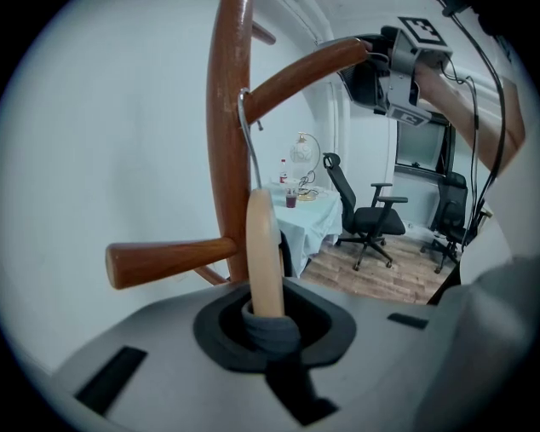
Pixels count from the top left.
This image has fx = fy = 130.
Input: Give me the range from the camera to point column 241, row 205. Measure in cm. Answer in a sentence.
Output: Point column 241, row 205 has a depth from the camera of 9.9 cm.
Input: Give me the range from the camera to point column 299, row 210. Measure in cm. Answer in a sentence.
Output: Point column 299, row 210 has a depth from the camera of 65.4 cm.
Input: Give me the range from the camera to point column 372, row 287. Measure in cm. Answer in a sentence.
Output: Point column 372, row 287 has a depth from the camera of 77.7 cm.
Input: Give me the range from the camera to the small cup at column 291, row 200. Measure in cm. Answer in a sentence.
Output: The small cup at column 291, row 200 has a depth from the camera of 67.2 cm.
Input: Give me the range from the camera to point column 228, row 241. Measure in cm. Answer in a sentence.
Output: Point column 228, row 241 has a depth from the camera of 10.7 cm.
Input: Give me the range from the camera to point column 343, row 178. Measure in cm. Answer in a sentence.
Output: Point column 343, row 178 has a depth from the camera of 110.8 cm.
